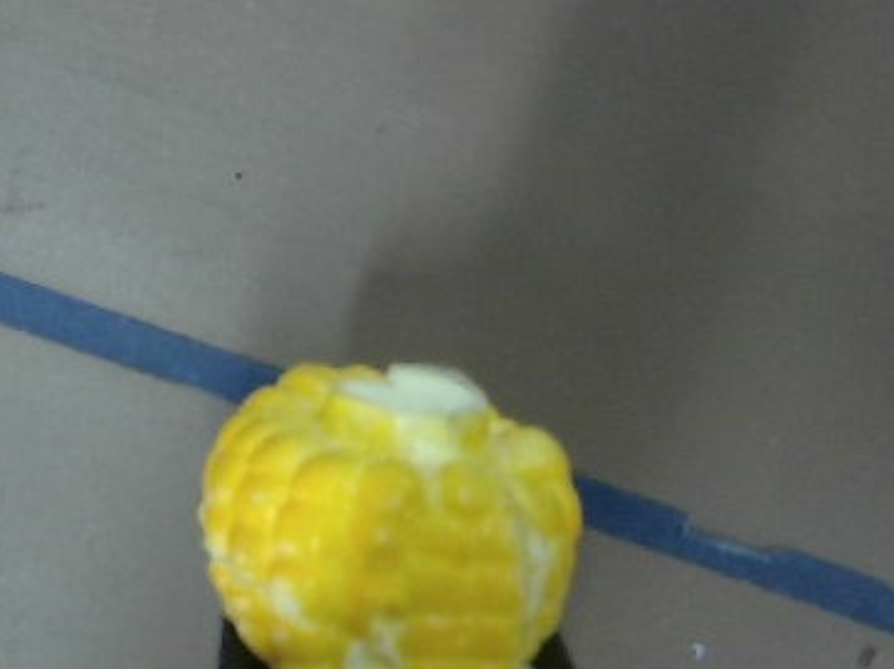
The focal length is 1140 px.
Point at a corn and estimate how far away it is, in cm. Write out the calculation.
Position in the image: (393, 527)
Edge pixels: (218, 594), (564, 594)
Size in the image = 564 − 218 = 346 px
Physical size ≈ 3.8 cm
Depth = focal length × physical size / size in the image = 1140 × 3.8 / 346 = 12.5 cm
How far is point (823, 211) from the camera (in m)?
0.24
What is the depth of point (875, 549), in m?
0.25
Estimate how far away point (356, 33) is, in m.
0.23
